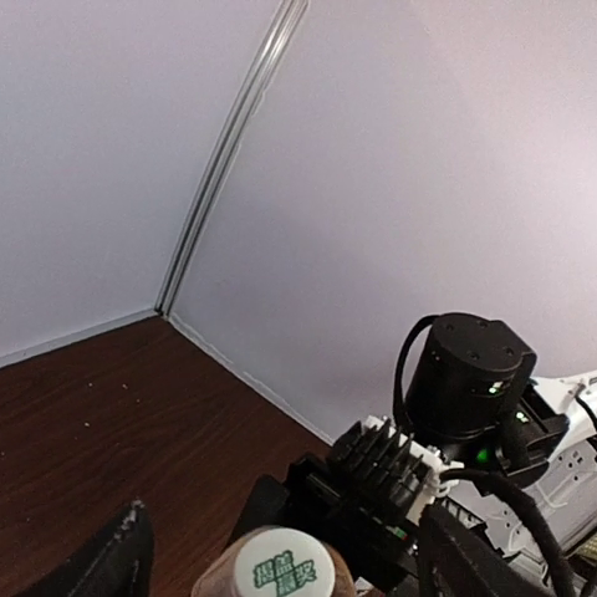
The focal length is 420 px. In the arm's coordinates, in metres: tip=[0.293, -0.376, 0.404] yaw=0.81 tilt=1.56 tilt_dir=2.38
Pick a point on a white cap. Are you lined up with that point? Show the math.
White cap: pixel (282, 562)
Spot straight below the gripper: (260, 559)
Error right in the picture ~ 0.006 m
Error up in the picture ~ 0.000 m
Picture right, in the arm's axes = (cos(yaw), sin(yaw)) = (cos(0.81), sin(0.81)) = (0.689, 0.724)
Picture up, in the arm's axes = (-sin(yaw), cos(yaw)) = (-0.724, 0.689)
Move = error right * picture right + error up * picture up = 0.006 * (0.689, 0.724) + 0.000 * (-0.724, 0.689) = (0.004, 0.004) m
Target = tip + move = (0.293, -0.376) + (0.004, 0.004) = (0.297, -0.372) m
Length of the move = sqrt(0.004**2 + 0.004**2) = 0.006 m
Lined up (within 0.02 m)? 0.006 < 0.02, so yes
